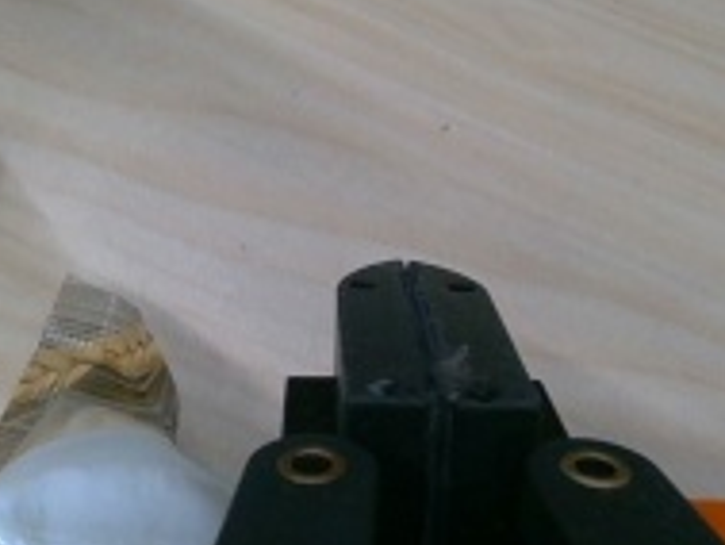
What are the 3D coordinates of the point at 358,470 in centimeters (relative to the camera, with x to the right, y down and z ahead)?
(0.0, 1.7, 7.0)

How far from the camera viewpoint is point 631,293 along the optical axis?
0.160 meters

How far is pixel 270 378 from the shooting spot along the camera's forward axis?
0.150 meters

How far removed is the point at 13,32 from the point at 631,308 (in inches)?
5.81

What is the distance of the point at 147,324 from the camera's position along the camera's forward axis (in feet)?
0.505

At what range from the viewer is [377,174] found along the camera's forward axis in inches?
6.78

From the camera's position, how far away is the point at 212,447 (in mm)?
143

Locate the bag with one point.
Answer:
(86, 481)

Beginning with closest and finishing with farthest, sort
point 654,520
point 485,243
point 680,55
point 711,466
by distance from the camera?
point 654,520
point 711,466
point 485,243
point 680,55

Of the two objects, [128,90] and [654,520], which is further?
[128,90]

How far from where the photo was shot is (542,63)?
0.617ft

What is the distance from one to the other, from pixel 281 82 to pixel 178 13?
3.3cm

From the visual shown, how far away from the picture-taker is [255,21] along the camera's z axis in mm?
192

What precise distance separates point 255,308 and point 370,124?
49mm

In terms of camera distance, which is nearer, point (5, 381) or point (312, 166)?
point (5, 381)

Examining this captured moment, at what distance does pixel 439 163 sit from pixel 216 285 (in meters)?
0.053

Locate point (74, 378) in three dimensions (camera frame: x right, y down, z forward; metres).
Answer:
(-0.047, 0.017, 0.133)

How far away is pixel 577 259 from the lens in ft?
0.537
